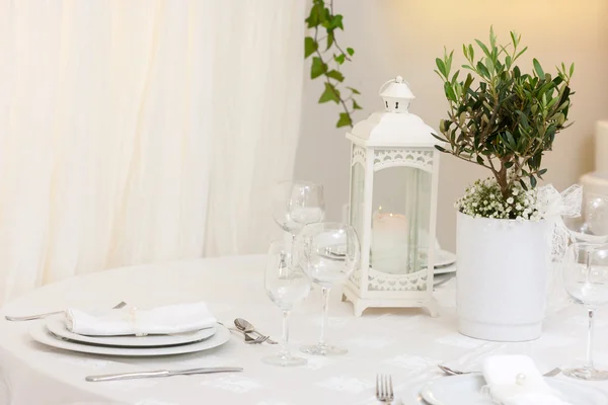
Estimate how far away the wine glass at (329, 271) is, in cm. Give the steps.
Opposite edges: (328, 221), (328, 355)
Actual span ≈ 19.6 cm
Span in the image = 355 − 221 = 134 px
Focal length ≈ 1620 px
Depth = focal length × actual span / span in the image = 1620 × 19.6 / 134 = 237.0 cm
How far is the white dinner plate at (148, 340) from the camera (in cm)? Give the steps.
Opposite edges: (45, 326), (211, 336)
Actual span ≈ 23.6 cm
Span in the image = √((211 − 45)² + (336 − 326)²) = 166 px
Depth = focal length × actual span / span in the image = 1620 × 23.6 / 166 = 230.3 cm
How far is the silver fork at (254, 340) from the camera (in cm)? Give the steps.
Opposite edges: (244, 339), (267, 340)
Actual span ≈ 3.3 cm
Span in the image = √((267 − 244)² + (340 − 339)²) = 23 px
Depth = focal length × actual span / span in the image = 1620 × 3.3 / 23 = 232.4 cm
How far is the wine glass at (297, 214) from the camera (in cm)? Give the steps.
Opposite edges: (292, 180), (292, 243)
Actual span ≈ 10.3 cm
Span in the image = 243 − 180 = 63 px
Depth = focal length × actual span / span in the image = 1620 × 10.3 / 63 = 264.9 cm
